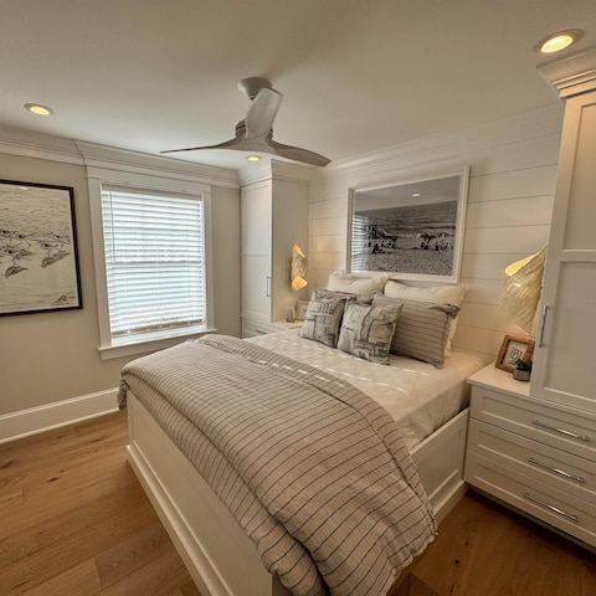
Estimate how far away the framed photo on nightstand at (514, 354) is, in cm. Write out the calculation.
Opposite edges: (521, 335), (509, 372)
Real span ≈ 23.7 cm
Span in the image = √((521 − 509)² + (372 − 335)²) = 39 px
Focal length ≈ 330 px
Depth = focal length × real span ÷ span in the image = 330 × 23.7 ÷ 39 = 200.5 cm
